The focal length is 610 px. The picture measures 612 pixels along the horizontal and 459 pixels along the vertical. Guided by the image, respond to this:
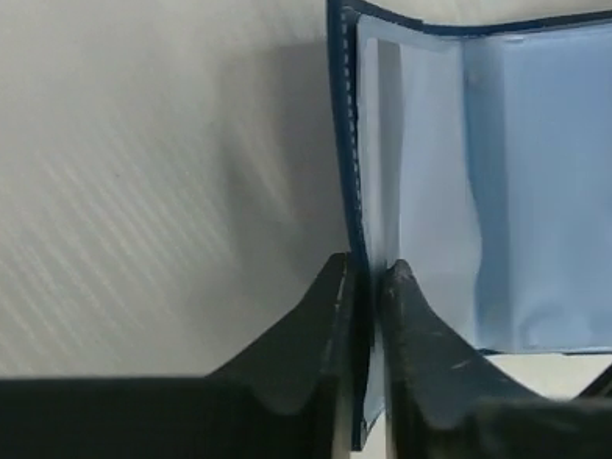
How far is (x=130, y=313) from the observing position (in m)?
0.16

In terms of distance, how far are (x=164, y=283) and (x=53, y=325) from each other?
0.03 meters

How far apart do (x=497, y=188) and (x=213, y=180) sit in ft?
0.27

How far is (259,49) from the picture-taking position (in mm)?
164

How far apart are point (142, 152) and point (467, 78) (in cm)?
9.3

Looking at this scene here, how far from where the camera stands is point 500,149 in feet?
0.57

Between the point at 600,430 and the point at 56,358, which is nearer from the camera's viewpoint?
the point at 600,430

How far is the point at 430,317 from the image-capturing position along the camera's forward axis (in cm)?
10.3

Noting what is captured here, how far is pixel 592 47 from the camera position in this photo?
16.7 centimetres

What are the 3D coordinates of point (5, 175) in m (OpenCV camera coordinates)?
(-0.069, -0.013, 0.147)

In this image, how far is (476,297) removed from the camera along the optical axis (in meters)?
0.18

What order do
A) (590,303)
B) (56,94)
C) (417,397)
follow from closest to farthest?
(417,397) → (56,94) → (590,303)

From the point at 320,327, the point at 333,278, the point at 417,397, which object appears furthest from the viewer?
the point at 333,278

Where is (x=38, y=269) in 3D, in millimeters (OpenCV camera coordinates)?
(-63, 9, 151)

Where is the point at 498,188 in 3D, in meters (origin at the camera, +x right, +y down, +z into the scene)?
(0.057, -0.012, 0.175)

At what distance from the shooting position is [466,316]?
0.575 ft

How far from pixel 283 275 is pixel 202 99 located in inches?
2.05

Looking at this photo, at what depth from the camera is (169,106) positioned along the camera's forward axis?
15.7 centimetres

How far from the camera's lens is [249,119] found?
0.539 feet

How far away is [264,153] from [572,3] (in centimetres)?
12.0

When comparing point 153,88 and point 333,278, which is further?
point 153,88

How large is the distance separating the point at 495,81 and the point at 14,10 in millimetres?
127

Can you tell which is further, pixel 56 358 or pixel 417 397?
pixel 56 358
